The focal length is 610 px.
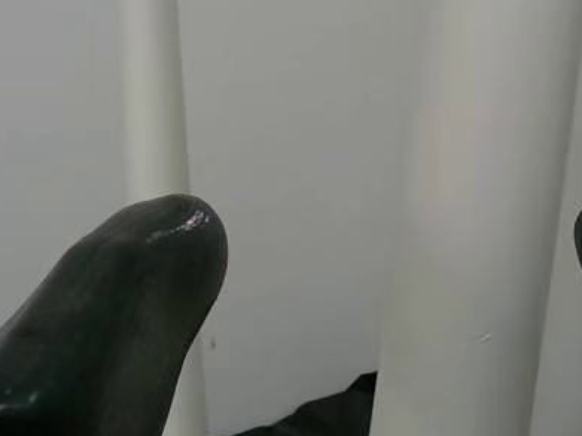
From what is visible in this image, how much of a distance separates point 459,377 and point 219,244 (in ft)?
0.157

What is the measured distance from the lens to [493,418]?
4.17 inches

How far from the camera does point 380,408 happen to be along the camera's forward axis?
0.118m

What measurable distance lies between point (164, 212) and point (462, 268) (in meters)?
0.052

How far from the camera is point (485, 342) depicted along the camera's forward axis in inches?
4.11

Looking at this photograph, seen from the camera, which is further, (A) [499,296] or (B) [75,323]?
(A) [499,296]

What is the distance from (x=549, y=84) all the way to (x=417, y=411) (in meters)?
0.064

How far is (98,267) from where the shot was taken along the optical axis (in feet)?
0.234

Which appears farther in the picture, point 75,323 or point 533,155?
point 533,155

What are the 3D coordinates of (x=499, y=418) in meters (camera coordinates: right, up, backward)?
(0.036, -0.035, -0.106)

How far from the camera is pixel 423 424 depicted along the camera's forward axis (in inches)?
4.31

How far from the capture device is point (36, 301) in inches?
2.65

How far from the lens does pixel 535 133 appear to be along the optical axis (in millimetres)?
105

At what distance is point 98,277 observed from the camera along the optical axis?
0.230 feet

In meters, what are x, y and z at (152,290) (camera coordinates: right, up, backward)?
(-0.016, -0.008, -0.074)

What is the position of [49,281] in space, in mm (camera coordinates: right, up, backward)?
(-26, -7, -71)

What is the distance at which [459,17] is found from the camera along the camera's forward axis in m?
0.104

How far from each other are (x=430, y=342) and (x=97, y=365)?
0.062 m
